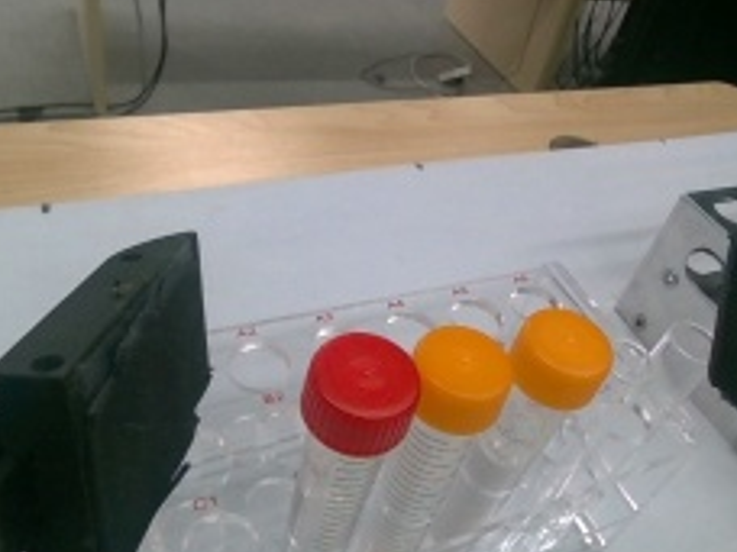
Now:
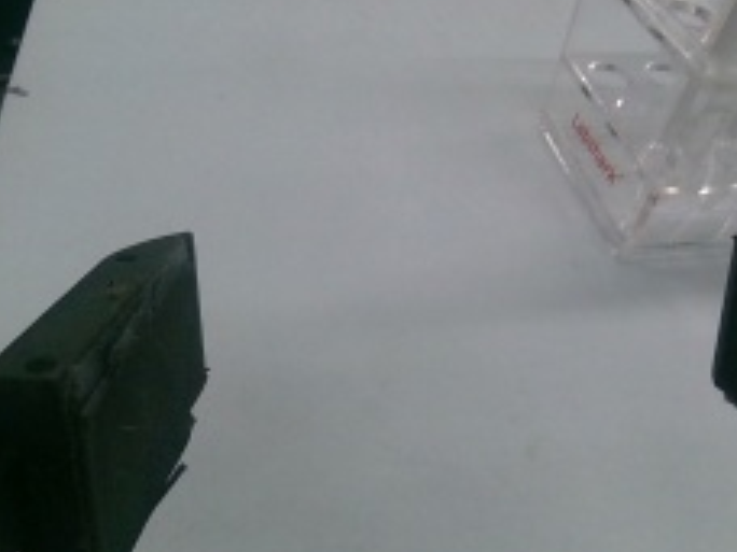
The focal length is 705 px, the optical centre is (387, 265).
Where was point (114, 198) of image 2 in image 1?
out of view
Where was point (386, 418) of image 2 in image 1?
out of view
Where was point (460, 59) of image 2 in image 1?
hidden
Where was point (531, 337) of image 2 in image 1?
out of view
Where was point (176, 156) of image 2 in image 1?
out of view
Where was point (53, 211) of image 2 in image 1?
out of view
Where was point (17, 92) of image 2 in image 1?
out of view
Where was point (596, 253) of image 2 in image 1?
out of view
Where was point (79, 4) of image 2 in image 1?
out of view
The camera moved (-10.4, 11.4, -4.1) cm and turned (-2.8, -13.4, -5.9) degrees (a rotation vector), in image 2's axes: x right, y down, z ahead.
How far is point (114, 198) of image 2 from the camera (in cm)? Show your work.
Same point in image 1: out of view, so can't triangulate
Depth ≈ 23.6 cm
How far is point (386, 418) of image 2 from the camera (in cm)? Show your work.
Same point in image 1: out of view, so can't triangulate
Depth ≈ 18.8 cm
